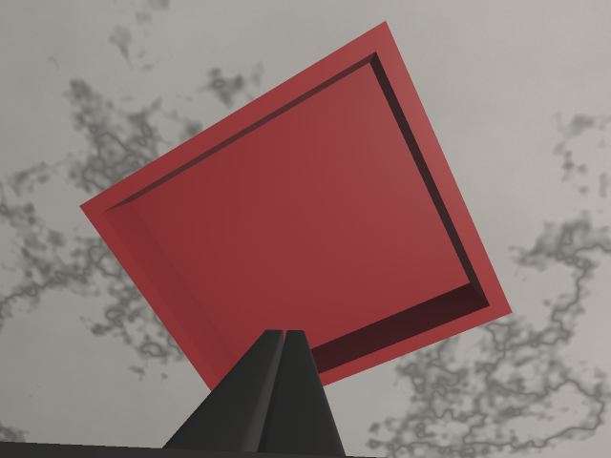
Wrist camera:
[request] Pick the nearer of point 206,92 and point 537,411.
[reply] It's point 206,92.
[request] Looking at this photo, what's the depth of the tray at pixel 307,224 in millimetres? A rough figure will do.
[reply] The tray at pixel 307,224 sits about 168 mm away.
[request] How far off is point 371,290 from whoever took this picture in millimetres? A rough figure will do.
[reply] I'd estimate 175 mm.
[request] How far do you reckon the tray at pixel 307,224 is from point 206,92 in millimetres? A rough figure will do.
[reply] Approximately 76 mm.
